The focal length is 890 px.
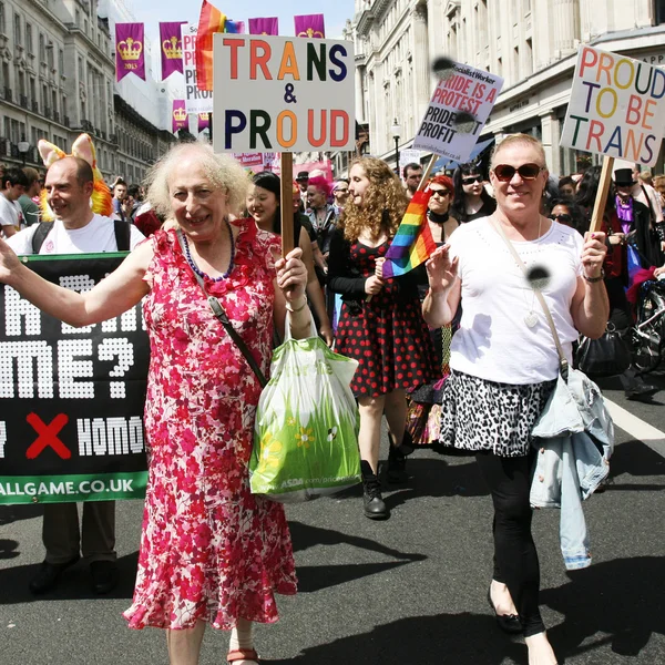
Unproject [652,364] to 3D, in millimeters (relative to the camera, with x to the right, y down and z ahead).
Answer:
(3156, 312, 8812)

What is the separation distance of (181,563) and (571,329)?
5.53 feet

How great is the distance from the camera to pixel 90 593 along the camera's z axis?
4137mm

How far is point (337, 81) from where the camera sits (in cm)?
349

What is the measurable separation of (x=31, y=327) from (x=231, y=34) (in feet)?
5.56

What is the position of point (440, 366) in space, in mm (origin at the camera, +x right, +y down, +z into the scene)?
(736, 230, 6078)

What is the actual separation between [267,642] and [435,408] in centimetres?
277

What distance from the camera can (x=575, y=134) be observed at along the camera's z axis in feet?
12.4

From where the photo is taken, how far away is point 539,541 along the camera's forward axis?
4578mm

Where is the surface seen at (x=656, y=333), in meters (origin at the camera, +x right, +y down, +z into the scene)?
(3.19, 0.01, 8.78)

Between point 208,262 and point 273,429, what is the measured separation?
0.62 metres

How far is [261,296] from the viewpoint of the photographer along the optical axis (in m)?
3.08

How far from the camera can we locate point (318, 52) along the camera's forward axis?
3.43m

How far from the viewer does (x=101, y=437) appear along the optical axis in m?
4.08

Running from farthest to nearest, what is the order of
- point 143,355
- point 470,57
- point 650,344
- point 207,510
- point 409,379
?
point 470,57 → point 650,344 → point 409,379 → point 143,355 → point 207,510

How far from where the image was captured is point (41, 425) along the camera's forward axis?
4.11 m

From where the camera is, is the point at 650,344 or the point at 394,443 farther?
the point at 650,344

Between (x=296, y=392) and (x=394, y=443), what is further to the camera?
(x=394, y=443)

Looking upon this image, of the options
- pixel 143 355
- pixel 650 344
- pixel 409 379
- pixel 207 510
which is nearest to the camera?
pixel 207 510

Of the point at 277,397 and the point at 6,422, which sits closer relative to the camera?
the point at 277,397

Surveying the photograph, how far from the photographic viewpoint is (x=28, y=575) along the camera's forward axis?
14.4 ft

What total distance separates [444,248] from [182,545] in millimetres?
1434

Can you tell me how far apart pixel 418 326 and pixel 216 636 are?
8.02 feet
